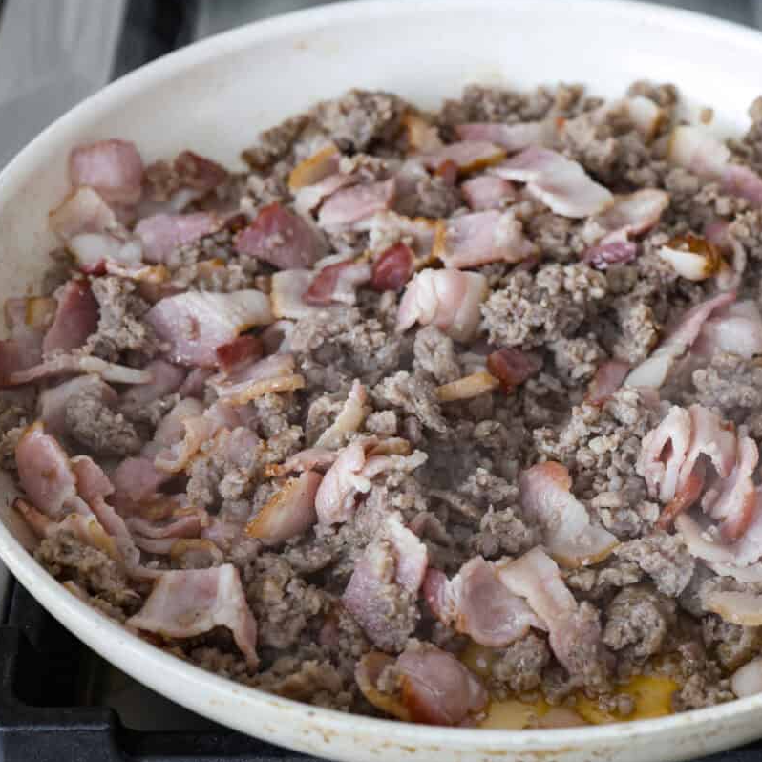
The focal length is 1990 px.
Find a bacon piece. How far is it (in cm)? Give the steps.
Position in the image: (77, 370)
Endpoints: (11, 372), (152, 376)
Apparent size = sqrt((152 - 11)**2 + (376 - 372)**2) = 141 px
True size ~ 3.7 cm
Distance from the camera = focal length * true size / apparent size = 1990 * 3.7 / 141 = 52.2 cm
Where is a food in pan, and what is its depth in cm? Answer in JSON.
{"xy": [509, 403], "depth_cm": 52.1}
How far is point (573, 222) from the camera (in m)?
0.554
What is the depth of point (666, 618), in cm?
47.9
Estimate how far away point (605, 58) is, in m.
0.598
